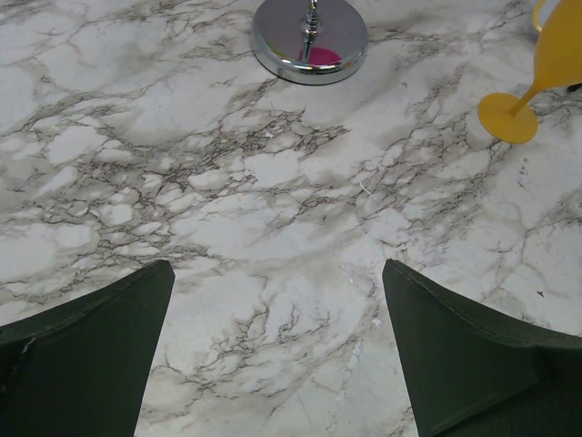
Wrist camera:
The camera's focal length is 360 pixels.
Input: How far does the camera sit from the table at 276,267? (Unit: cm) Round it.
Output: 34 centimetres.
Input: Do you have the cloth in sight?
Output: No.
